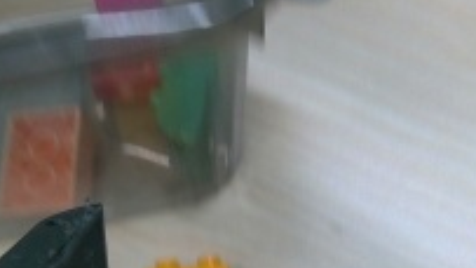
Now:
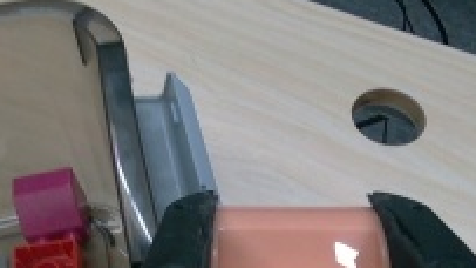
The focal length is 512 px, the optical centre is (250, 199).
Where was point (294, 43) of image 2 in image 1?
out of view
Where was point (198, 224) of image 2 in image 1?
on the gripper
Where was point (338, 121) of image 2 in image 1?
out of view
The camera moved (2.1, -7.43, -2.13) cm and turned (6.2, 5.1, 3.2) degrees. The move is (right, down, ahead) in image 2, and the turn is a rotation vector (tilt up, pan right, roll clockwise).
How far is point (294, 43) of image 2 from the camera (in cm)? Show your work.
In image 1: out of view, so can't triangulate
Depth by eye ≈ 37.8 cm
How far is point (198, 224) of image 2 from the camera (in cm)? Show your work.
In image 1: it moves with the camera, so can't triangulate
Depth by eye ≈ 8.8 cm
